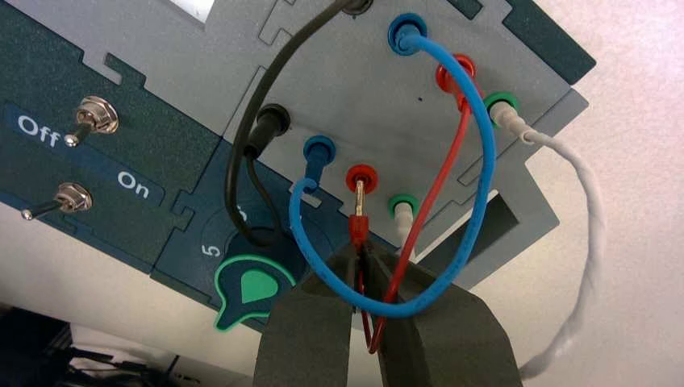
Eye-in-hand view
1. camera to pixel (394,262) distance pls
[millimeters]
112
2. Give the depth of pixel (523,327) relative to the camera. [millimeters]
322
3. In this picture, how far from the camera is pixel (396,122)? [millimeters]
138
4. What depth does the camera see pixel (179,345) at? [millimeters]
391
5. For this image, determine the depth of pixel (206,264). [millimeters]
189
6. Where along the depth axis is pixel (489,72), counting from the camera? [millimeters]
125
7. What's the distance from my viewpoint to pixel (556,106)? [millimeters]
128
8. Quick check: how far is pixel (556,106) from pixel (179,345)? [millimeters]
428
